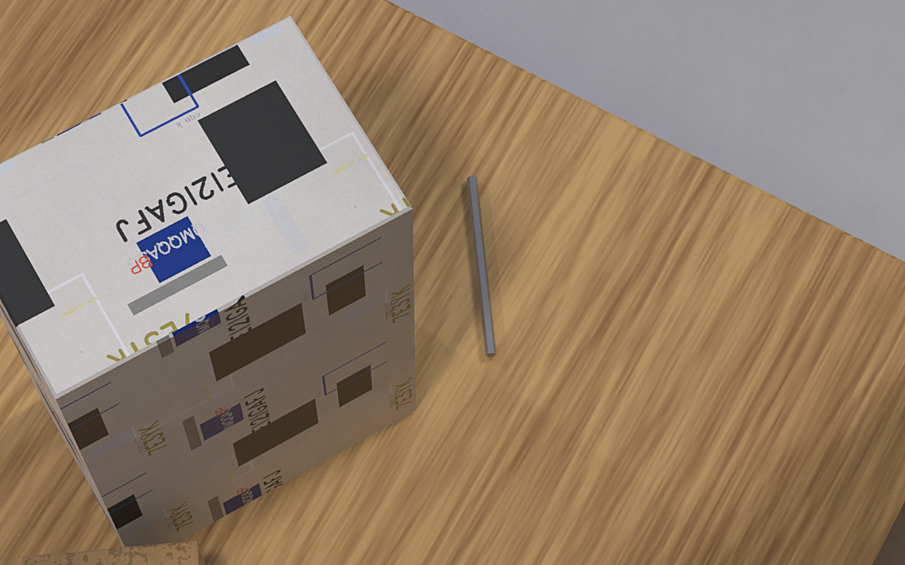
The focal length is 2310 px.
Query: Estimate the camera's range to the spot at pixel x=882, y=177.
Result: Approximately 1811 millimetres.
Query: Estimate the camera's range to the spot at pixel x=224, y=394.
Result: Approximately 637 millimetres.
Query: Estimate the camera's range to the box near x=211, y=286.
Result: Approximately 585 millimetres.
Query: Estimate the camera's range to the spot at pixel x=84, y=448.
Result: Approximately 614 millimetres.
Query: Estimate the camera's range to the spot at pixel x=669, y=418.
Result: Approximately 748 millimetres.
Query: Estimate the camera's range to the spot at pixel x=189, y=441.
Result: Approximately 655 millimetres.
